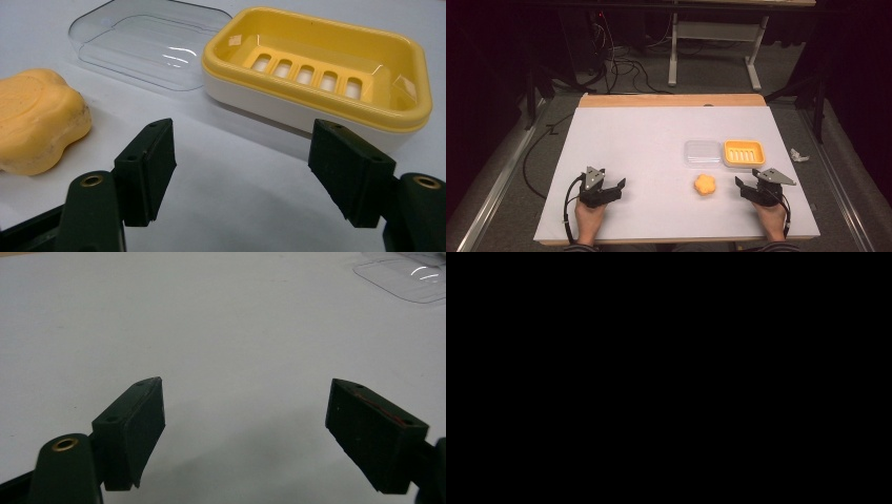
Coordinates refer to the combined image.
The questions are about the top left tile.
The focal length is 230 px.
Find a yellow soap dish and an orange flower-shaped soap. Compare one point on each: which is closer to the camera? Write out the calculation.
Yellow soap dish: pixel (316, 23), depth: about 17.2 cm
Orange flower-shaped soap: pixel (37, 117), depth: about 11.2 cm
Compare the depths: 11.2 < 17.2
Closer to the camera: orange flower-shaped soap
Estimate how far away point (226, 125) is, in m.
0.151
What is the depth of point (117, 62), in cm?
19.6
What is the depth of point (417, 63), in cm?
13.8
